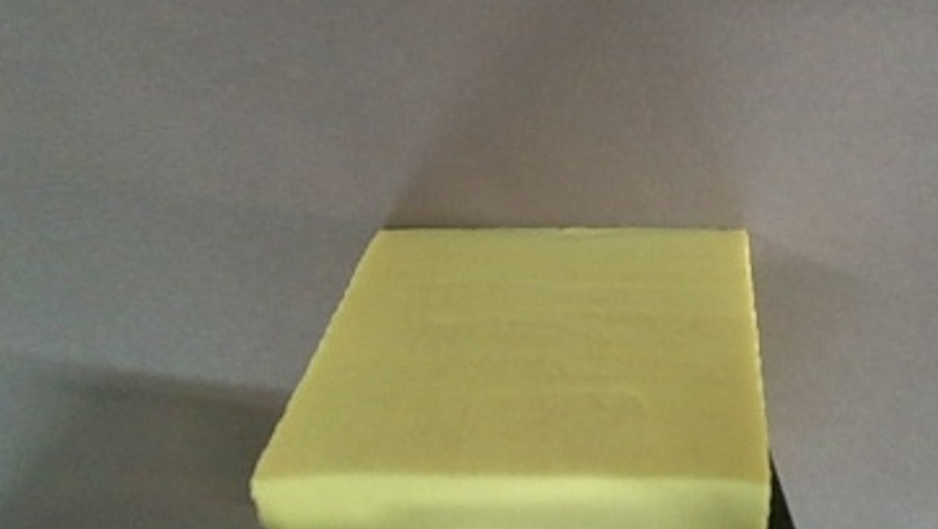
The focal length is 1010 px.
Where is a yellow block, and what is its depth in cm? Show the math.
Pixel: (514, 473)
Endpoints: (252, 484), (768, 484)
Size in the image = 768 - 252 = 516 px
Actual size ≈ 6.0 cm
Depth = focal length * actual size / size in the image = 1010 * 6.0 / 516 = 11.7 cm
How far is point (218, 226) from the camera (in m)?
0.173
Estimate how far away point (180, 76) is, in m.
0.162
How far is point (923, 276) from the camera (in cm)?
16.6
